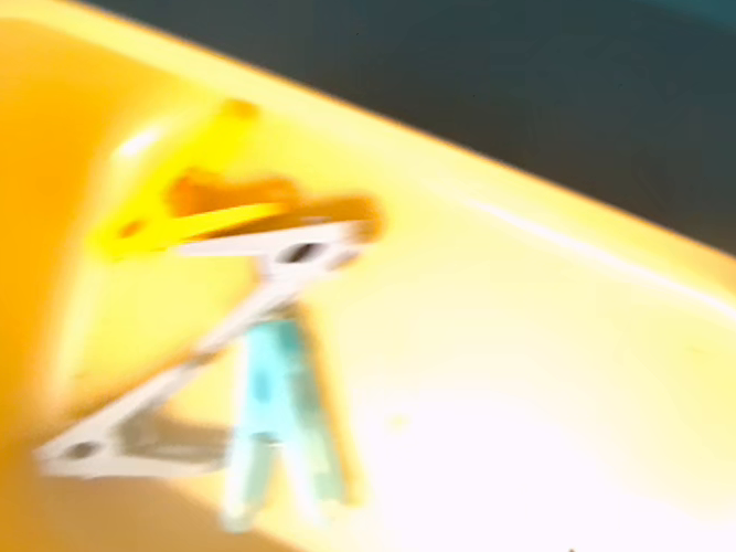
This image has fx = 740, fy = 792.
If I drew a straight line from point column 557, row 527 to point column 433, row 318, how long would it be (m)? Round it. ~0.06 meters.
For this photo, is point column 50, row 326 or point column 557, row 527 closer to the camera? Point column 557, row 527.
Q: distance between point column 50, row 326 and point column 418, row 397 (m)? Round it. ~0.12 meters.
